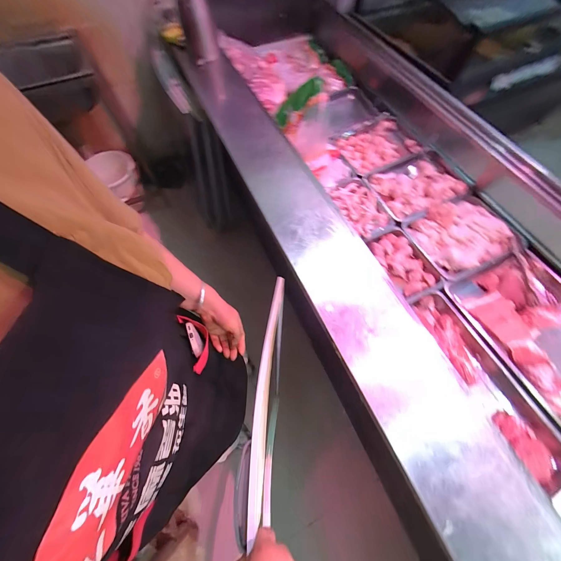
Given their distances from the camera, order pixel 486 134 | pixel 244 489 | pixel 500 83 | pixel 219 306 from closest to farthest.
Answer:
pixel 244 489, pixel 219 306, pixel 486 134, pixel 500 83

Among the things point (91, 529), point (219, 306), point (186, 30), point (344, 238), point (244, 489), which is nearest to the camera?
point (91, 529)

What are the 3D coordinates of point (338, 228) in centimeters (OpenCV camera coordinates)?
(17.3, -15.4, 72.9)

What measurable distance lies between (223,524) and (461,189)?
1727mm

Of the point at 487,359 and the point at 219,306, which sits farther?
the point at 487,359

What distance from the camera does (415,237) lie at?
3.127 ft

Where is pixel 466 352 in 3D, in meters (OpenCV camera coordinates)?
(0.601, 0.231, 0.790)

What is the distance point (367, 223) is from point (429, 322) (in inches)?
16.74

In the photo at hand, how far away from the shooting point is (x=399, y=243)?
0.94 meters

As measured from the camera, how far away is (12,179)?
14.9 centimetres

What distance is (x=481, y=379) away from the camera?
75.6 centimetres

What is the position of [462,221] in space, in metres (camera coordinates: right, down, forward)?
(0.699, -0.224, 0.939)

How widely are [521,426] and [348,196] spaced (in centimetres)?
92.5

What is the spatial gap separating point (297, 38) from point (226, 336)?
1.74m

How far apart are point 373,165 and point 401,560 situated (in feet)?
5.84

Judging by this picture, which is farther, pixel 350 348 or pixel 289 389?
pixel 289 389

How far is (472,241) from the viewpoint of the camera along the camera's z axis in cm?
92.0

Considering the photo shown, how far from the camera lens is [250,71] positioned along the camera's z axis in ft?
4.19

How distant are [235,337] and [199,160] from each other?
3.595 ft

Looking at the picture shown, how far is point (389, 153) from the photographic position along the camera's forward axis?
1.21 meters

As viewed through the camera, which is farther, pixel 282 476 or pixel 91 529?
pixel 282 476

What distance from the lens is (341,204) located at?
3.281 feet

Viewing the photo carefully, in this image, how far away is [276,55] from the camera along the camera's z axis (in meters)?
1.34
